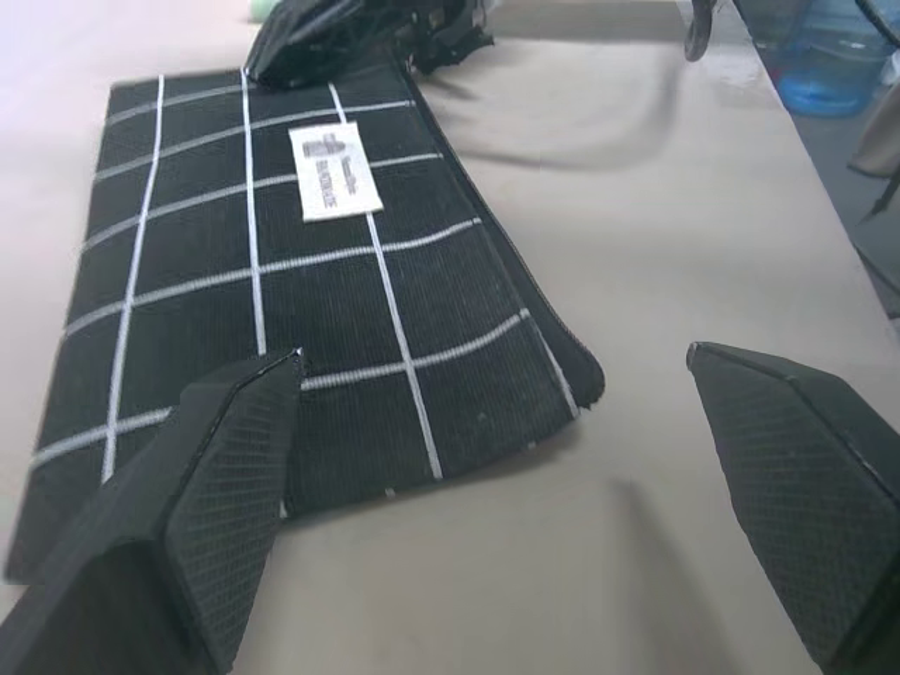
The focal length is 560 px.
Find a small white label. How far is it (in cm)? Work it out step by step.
Location: (335, 179)
Edge pixels: (298, 176), (367, 164)
Apparent size = √((367 - 298)² + (176 - 164)²) = 70 px
True size ≈ 2.3 cm
Distance from the camera = focal length × true size / apparent size = 560 × 2.3 / 70 = 18.4 cm
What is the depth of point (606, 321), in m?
0.158
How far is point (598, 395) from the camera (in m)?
0.133
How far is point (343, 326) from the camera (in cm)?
14.1
